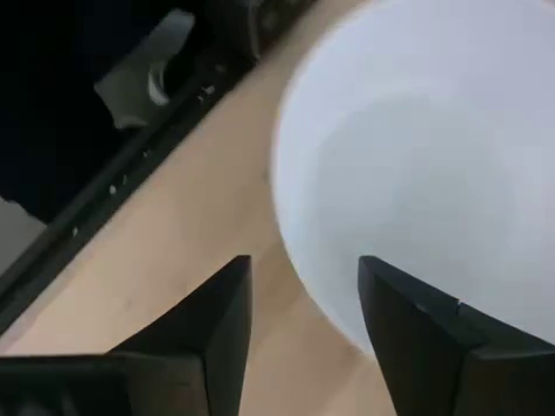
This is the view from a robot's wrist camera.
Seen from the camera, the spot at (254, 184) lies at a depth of 0.19 meters.
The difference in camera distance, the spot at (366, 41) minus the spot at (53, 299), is -0.03 meters.
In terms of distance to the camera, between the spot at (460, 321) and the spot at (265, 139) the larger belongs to the spot at (265, 139).
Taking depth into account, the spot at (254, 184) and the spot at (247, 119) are 0.03 meters apart.
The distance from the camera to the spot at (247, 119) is 0.20 meters.
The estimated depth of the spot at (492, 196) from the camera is 0.18 meters.
